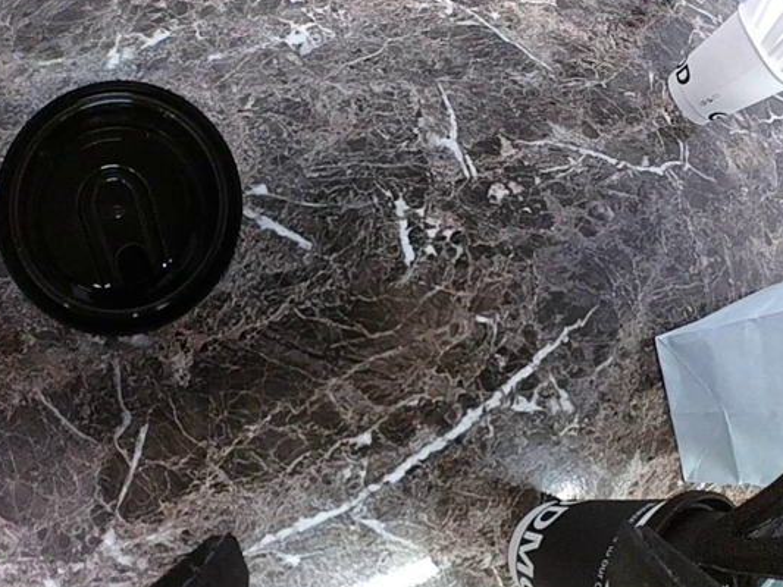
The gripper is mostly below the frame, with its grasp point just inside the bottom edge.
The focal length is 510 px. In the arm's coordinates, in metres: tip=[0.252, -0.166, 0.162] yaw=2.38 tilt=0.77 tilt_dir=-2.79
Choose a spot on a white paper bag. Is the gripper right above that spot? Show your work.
White paper bag: pixel (761, 374)
Spot straight below the gripper: (305, 485)
Error right in the picture ≈ 0.241 m
Error up in the picture ≈ 0.044 m
Picture right, in the arm's axes = (cos(yaw), sin(yaw)) = (cos(2.38), sin(2.38)) = (-0.724, 0.690)
Picture up, in the arm's axes = (-sin(yaw), cos(yaw)) = (-0.690, -0.724)
Move = error right · picture right + error up · picture up = 0.241 · (-0.724, 0.690) + 0.044 · (-0.690, -0.724) = (-0.205, 0.134) m
Goal = tip + move = (0.252, -0.166) + (-0.205, 0.134) = (0.047, -0.032) m
Distance to move = √((-0.205)² + 0.134²) = 0.245 m
Lined up (within 0.02 m)? 0.245 ≥ 0.02, so no
